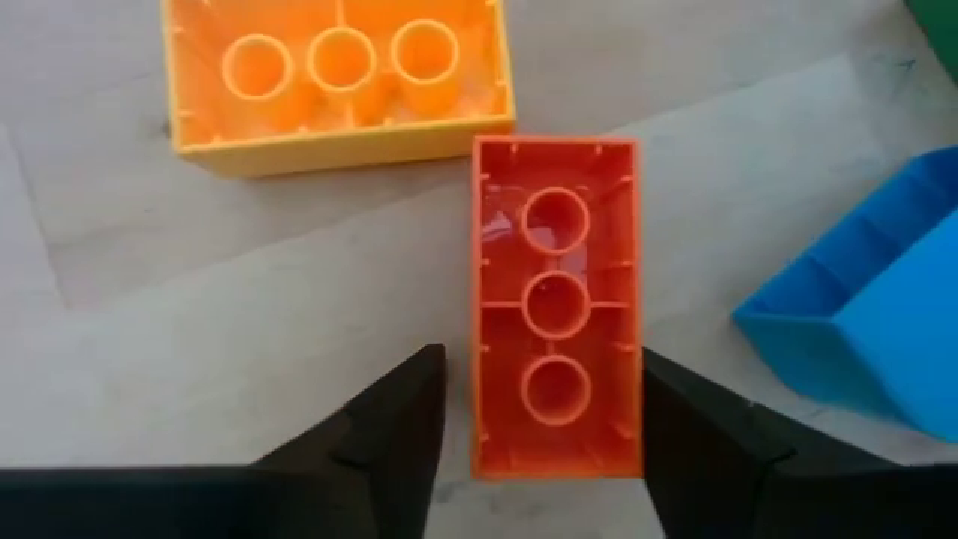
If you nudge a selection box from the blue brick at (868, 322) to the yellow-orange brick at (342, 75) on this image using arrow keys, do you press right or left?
left

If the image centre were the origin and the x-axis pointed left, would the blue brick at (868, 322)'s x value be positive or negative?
negative

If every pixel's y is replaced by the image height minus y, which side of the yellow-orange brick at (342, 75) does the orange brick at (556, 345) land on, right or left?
right

